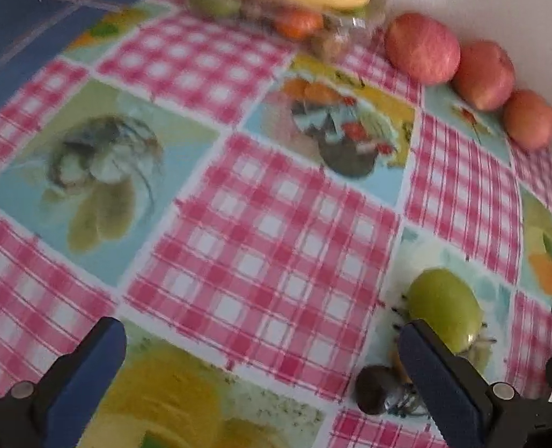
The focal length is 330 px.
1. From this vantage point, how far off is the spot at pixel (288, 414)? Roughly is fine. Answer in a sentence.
The distance from the camera to the spot at pixel (288, 414) is 142 millimetres.
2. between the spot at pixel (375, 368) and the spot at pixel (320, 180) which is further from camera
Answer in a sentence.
In this photo, of the spot at pixel (375, 368) and the spot at pixel (320, 180), the more distant one is the spot at pixel (320, 180).
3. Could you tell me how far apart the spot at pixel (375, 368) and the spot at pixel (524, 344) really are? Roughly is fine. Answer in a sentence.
The real-world distance between the spot at pixel (375, 368) and the spot at pixel (524, 344) is approximately 152 millimetres.
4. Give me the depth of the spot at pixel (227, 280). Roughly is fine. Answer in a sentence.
The spot at pixel (227, 280) is at a depth of 165 millimetres.
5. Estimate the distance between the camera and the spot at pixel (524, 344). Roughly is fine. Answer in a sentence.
The z-distance from the camera to the spot at pixel (524, 344) is 191 millimetres.
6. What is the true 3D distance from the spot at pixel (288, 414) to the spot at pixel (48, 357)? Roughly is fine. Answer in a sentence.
Taking depth into account, the spot at pixel (288, 414) and the spot at pixel (48, 357) are 123 millimetres apart.
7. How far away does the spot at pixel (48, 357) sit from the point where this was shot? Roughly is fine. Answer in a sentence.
The distance from the camera to the spot at pixel (48, 357) is 124 millimetres.
